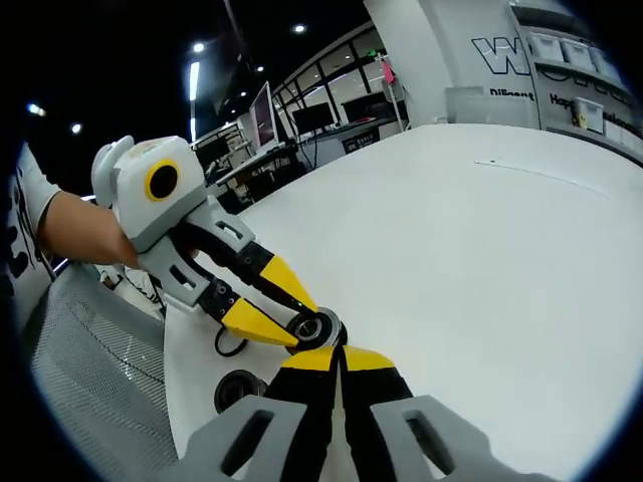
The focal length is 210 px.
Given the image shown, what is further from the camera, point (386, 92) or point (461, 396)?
point (386, 92)

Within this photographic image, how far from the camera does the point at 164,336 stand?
204 mm

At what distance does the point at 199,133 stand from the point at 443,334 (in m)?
6.023

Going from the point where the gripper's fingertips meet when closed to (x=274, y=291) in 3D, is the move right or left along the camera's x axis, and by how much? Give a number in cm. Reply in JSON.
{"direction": "left", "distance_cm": 4.4}

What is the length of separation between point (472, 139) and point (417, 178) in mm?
345

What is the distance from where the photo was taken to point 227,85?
0.589 metres

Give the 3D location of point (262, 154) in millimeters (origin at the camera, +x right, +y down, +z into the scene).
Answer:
(-224, -303, 629)

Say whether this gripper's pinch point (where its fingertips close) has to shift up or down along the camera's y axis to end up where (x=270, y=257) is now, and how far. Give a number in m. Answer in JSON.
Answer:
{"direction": "up", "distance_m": 0.054}

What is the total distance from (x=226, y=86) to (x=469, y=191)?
90.1 cm

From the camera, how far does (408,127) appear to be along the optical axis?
2.178 meters

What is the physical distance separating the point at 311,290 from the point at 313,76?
4.949m

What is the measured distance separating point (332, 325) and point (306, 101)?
5213 mm

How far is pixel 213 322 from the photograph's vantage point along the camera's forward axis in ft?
0.650

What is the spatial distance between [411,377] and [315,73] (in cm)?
498.8

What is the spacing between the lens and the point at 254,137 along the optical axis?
84.3 cm

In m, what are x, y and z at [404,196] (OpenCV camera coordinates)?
(0.104, -0.071, 0.284)

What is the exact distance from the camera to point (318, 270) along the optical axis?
0.697 feet

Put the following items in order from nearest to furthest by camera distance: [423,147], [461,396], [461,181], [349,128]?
[461,396] → [461,181] → [423,147] → [349,128]

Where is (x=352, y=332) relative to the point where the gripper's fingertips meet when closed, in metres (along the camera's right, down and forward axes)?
(0.011, -0.001, 0.015)

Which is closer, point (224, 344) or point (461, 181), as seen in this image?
point (224, 344)

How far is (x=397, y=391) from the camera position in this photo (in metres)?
0.063

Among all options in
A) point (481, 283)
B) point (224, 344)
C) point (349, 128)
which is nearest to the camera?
point (481, 283)

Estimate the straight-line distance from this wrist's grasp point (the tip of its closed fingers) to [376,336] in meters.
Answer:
0.027

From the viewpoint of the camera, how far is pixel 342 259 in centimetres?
21.5

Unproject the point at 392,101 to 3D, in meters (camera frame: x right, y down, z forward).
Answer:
(0.725, -1.705, 2.015)

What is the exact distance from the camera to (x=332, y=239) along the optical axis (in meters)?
0.254

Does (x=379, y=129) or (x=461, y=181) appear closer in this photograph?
(x=461, y=181)
